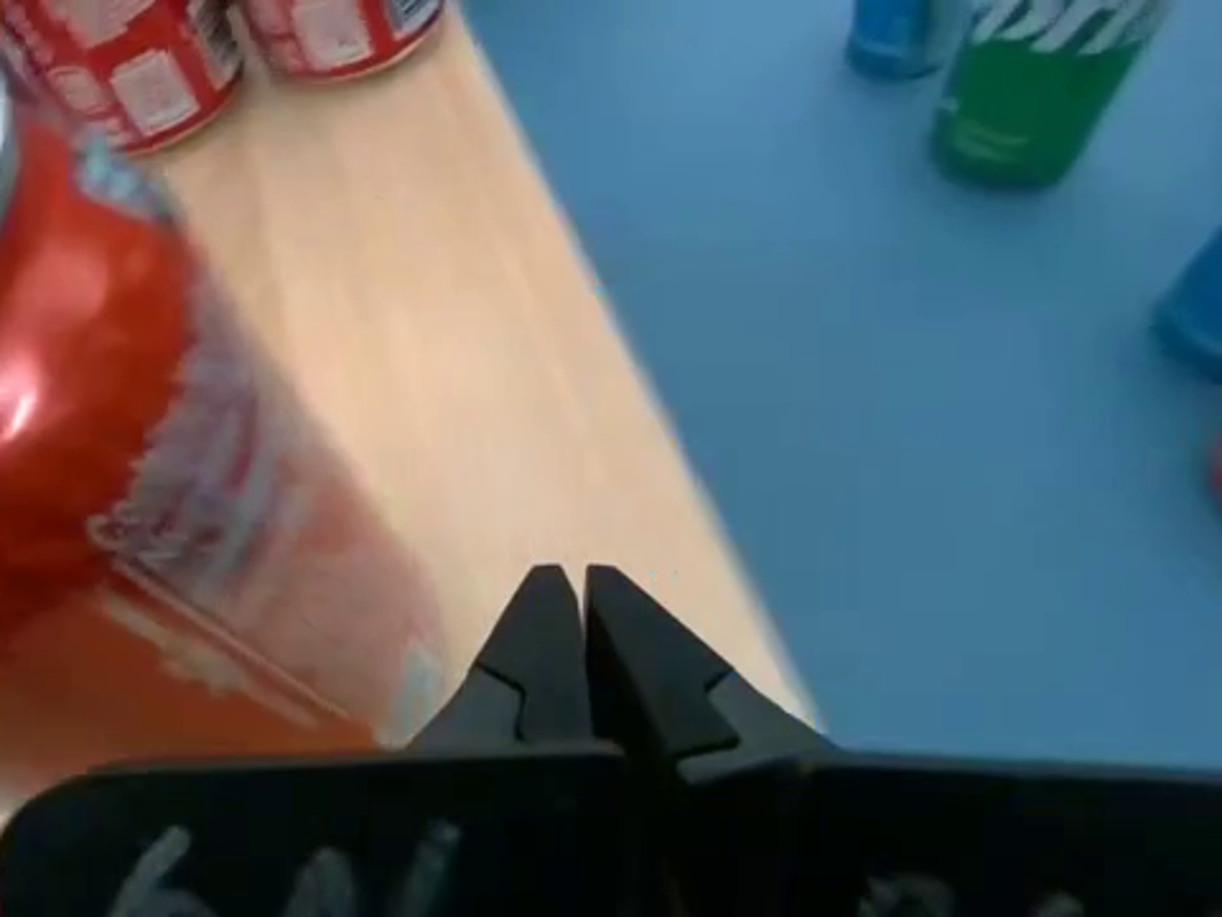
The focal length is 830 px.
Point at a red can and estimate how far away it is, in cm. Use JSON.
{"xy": [133, 62], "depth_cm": 22.6}
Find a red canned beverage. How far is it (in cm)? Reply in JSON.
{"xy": [327, 39], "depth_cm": 23.6}
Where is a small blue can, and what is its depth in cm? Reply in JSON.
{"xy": [905, 47], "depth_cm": 40.9}
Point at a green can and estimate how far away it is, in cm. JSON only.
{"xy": [1050, 49], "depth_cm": 31.4}
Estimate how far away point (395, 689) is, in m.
0.132
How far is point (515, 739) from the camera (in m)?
0.062
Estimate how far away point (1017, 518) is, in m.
0.298
